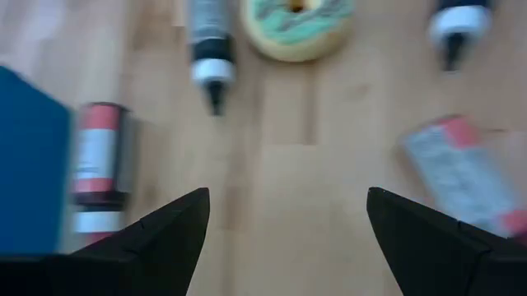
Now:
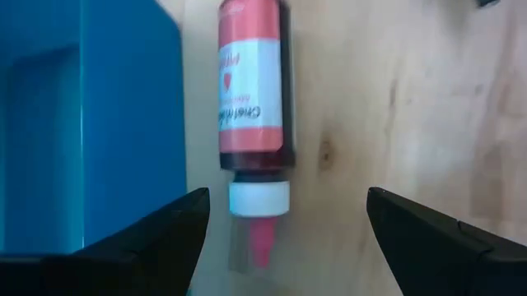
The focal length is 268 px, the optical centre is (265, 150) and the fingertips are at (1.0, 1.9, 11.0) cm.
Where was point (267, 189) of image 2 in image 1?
[107, 215]
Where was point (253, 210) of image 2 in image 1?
[96, 228]
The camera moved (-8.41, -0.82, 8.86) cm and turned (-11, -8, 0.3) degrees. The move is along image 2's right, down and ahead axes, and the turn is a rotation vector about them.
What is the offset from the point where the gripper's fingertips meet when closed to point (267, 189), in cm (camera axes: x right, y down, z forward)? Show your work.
Match in image 1: (107, 215)
Lens distortion: small
Corrected for the turn = (107, 215) rotated by (11, 8, -0.3) degrees = (157, 160)
Shift in x = 157 - 267 = -110 px
Pixels from centre = 157 - 265 = -108 px
Depth = (focal length * move right - pixels from centre * move ahead) / shift = (268 * (-8.41) - (-108) * 8.86) / (-110) = (-2253.88 - (-956.88)) / (-110) = -1297 / (-110) = 11.8 cm
Right of the camera = (x - centre x) * depth / focal length = (267 - 265) * 11.8 / 268 = 0.1 cm
Down from the camera = (y - centre y) * depth / focal length = (189 - 150) * 11.8 / 268 = 1.7 cm
Offset = (right, down, depth) - fingertips = (0.1, 1.7, 11.8) - (1.0, 1.9, 11.0) = (-0.9, -0.2, 0.8) cm
Would the fingertips close on that exact spot? maybe
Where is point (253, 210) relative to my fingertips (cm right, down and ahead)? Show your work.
Match in image 1: (96, 228)
Lens distortion: small
Corrected for the turn = (96, 228) rotated by (11, 8, -0.3) degrees = (149, 172)
Shift in x = 149 - 253 = -104 px
Pixels from centre = 149 - 265 = -116 px
Depth = (focal length * move right - pixels from centre * move ahead) / shift = (268 * (-8.41) - (-116) * 8.86) / (-104) = (-2253.88 - (-1027.76)) / (-104) = -1226.12 / (-104) = 11.8 cm
Right of the camera = (x - centre x) * depth / focal length = (253 - 265) * 11.8 / 268 = -0.5 cm
Down from the camera = (y - centre y) * depth / focal length = (210 - 150) * 11.8 / 268 = 2.6 cm
Offset = (right, down, depth) - fingertips = (-0.5, 2.6, 11.8) - (1.0, 1.9, 11.0) = (-1.5, 0.7, 0.8) cm
Would the fingertips close on that exact spot? yes
